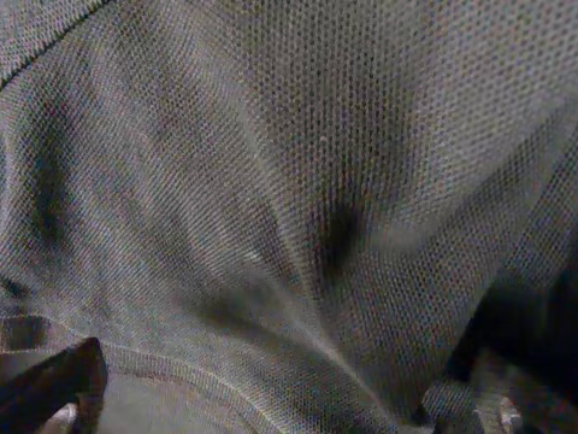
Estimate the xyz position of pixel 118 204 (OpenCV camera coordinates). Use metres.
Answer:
(-0.046, -0.003, 0.107)

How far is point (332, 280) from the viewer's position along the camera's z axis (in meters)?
0.09

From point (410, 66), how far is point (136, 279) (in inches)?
3.61

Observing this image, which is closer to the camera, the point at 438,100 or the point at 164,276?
the point at 438,100

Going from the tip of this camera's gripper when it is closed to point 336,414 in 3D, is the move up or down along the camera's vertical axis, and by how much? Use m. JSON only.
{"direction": "down", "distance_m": 0.022}

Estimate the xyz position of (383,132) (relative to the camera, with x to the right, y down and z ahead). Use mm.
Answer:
(17, -15, 70)

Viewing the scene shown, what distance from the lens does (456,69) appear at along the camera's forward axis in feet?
0.20

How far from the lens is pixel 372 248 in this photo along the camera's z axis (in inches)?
3.16

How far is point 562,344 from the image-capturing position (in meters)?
0.08

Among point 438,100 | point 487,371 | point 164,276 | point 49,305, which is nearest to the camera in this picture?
point 438,100

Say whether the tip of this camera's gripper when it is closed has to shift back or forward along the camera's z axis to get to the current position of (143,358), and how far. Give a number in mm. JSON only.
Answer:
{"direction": "forward", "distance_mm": 38}

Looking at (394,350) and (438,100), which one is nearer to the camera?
(438,100)

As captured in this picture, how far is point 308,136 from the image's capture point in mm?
74

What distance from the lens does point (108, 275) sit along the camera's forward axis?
11.7cm

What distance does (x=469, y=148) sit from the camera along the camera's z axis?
64mm

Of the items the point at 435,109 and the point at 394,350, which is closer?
the point at 435,109

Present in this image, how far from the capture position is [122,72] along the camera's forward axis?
0.09m

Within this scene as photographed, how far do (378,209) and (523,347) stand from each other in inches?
1.91

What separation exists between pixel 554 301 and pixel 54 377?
0.10 m

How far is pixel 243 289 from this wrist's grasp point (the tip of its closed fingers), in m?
0.02

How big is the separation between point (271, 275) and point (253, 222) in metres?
0.01

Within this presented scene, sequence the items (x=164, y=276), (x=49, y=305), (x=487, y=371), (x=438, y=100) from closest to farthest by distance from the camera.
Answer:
(x=438, y=100) → (x=487, y=371) → (x=164, y=276) → (x=49, y=305)

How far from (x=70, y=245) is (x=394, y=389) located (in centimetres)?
10.0

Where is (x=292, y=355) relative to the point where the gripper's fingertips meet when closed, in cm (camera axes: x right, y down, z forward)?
(-0.1, 0.4, 1.5)

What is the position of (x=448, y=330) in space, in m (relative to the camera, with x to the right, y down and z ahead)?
(0.034, 0.024, 0.083)

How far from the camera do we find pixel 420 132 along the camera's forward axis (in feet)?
0.22

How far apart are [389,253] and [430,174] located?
2.0 cm
